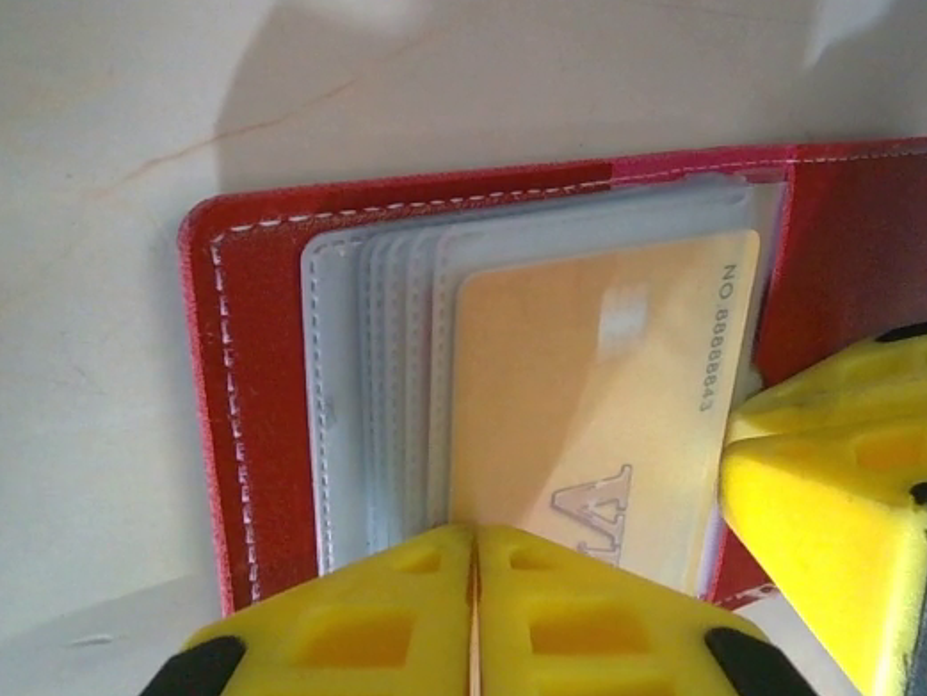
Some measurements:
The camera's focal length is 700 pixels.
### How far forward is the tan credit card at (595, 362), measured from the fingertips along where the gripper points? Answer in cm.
1.1 cm ahead.

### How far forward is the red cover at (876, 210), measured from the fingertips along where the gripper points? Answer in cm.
6.0 cm ahead.

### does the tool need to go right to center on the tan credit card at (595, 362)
yes

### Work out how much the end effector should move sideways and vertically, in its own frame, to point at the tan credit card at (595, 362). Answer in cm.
It's 1.6 cm right and 2.4 cm up.

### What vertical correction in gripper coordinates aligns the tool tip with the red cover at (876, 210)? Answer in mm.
The gripper should go 29 mm up.

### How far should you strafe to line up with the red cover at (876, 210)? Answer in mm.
That's 78 mm right.

